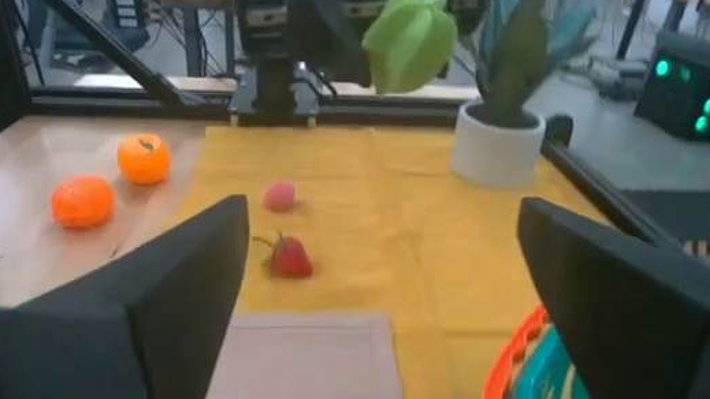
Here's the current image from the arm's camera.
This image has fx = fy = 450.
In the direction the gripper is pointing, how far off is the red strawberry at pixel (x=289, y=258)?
8.2 inches
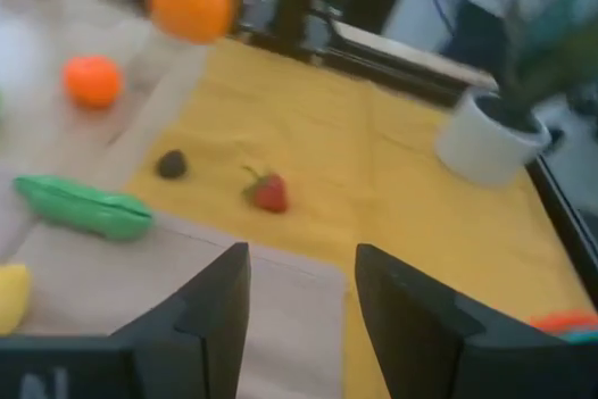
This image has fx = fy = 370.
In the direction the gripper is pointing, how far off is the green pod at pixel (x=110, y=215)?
5.4 inches
